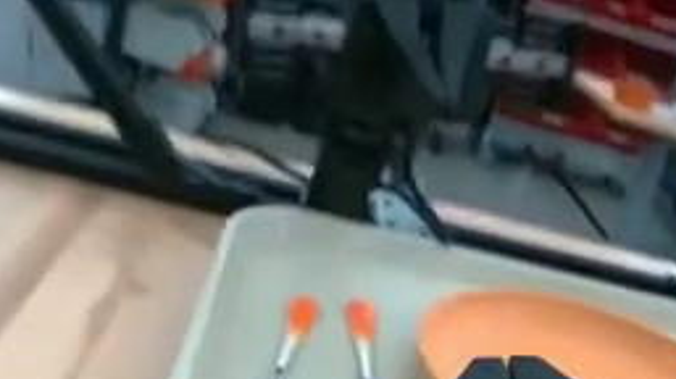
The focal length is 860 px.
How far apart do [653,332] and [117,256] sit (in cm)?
37.1

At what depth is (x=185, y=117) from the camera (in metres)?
2.89

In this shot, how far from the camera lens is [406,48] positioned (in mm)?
404

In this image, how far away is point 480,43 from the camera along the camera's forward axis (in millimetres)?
421

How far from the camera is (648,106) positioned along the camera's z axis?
249.8cm

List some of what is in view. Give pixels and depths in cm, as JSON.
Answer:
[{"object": "tray", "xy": [219, 359], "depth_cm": 46.3}]

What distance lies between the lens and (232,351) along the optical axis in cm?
48.1

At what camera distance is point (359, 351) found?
51.6 cm

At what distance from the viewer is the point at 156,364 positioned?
45.7 centimetres

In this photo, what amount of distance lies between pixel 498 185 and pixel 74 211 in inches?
131.88

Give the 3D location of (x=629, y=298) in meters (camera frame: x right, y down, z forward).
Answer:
(0.240, 0.089, 0.675)

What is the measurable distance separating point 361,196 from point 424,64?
29.6cm

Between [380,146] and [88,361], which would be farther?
[380,146]

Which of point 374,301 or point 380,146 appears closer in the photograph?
point 374,301

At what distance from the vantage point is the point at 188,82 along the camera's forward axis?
2875 mm

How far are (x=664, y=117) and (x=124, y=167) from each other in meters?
2.12

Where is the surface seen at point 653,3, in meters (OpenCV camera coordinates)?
(1.442, -0.844, 3.808)
